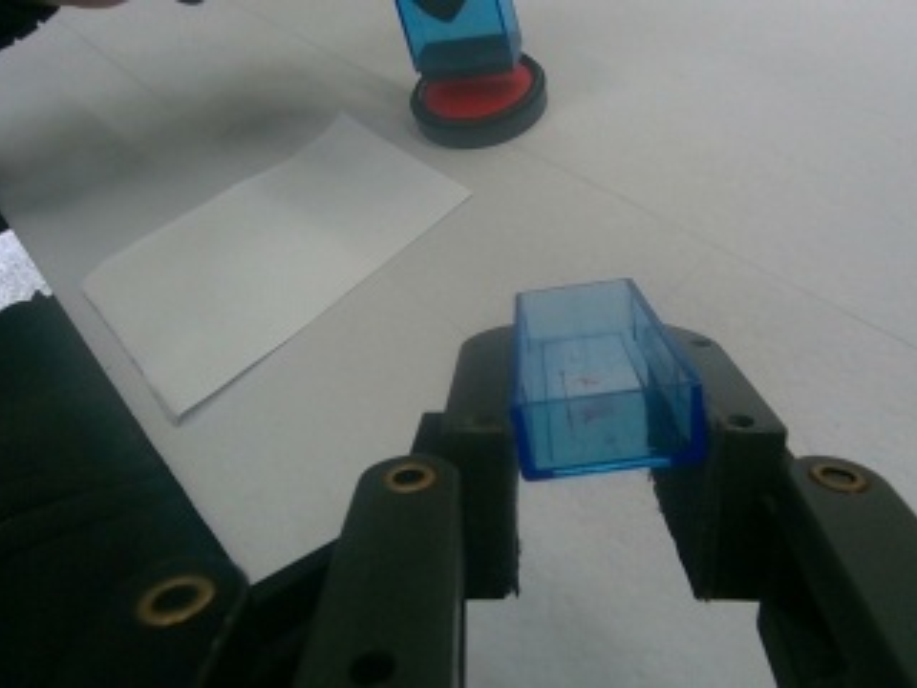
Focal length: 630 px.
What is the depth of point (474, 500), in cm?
7.8
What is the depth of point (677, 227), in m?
0.252
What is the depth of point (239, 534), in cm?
20.2
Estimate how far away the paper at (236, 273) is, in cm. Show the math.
Physical size ≈ 15.1 cm
Endpoints: (128, 349), (408, 154)
Size in pixels = √((408 − 128)² + (349 − 154)²) = 341 px
Distance = focal length × physical size ÷ size in pixels = 630 × 15.1 ÷ 341 = 27.9 cm
